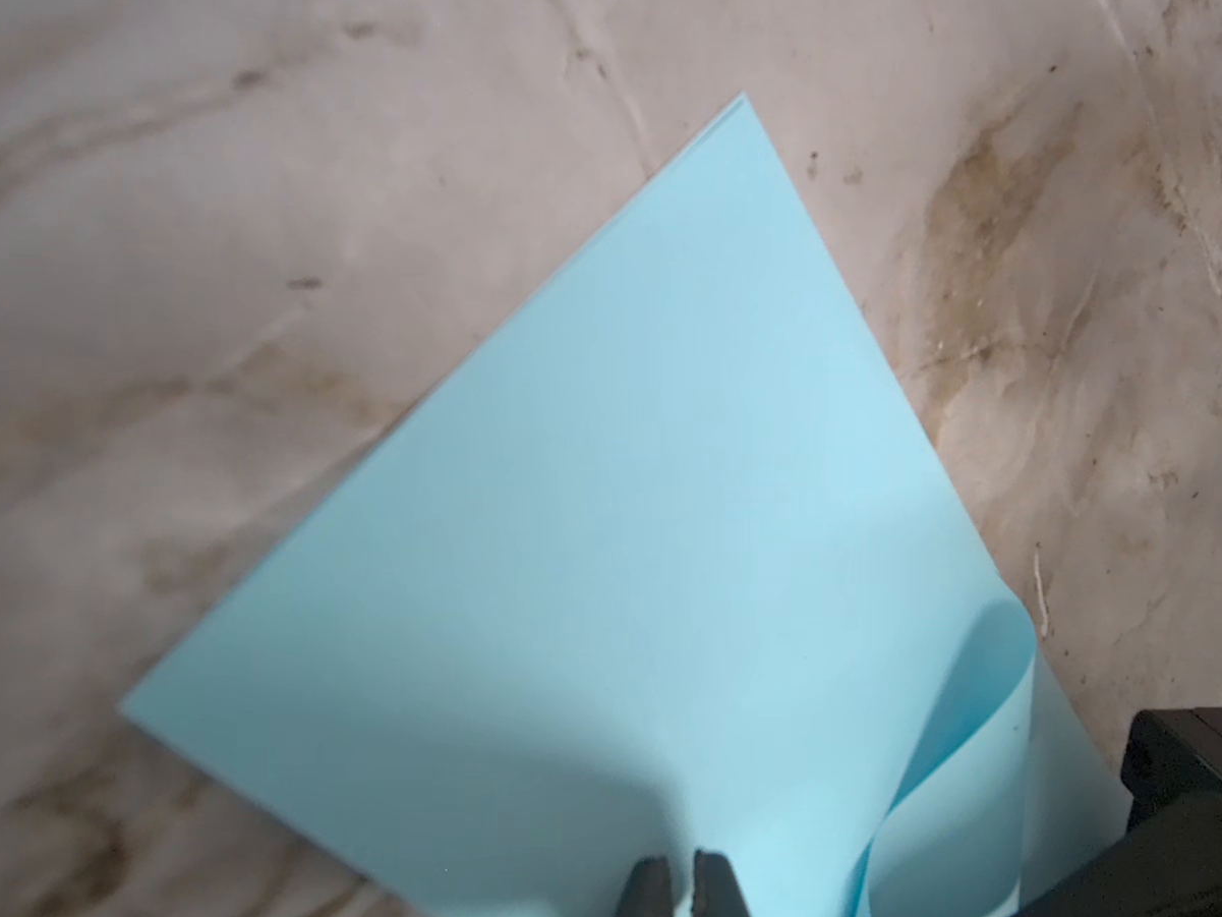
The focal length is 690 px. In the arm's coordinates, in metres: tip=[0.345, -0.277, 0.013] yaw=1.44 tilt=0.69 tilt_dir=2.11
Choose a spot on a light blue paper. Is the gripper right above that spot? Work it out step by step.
Light blue paper: at (642, 616)
Where the gripper would land: (656, 893)
Error right in the picture: about -0.003 m
Error up in the picture: about 0.037 m
Picture right, in the arm's axes = (cos(yaw), sin(yaw)) = (cos(1.44), sin(1.44)) = (0.130, 0.991)
Picture up, in the arm's axes = (-sin(yaw), cos(yaw)) = (-0.991, 0.130)
Move = error right * picture right + error up * picture up = -0.003 * (0.130, 0.991) + 0.037 * (-0.991, 0.130) = (-0.037, 0.002) m
Goal = tip + move = (0.345, -0.277) + (-0.037, 0.002) = (0.308, -0.275) m
Length of the move = sqrt((-0.037)^2 + 0.002^2) = 0.037 m
Lined up (within 0.02 m)? 0.037 >= 0.02, so no
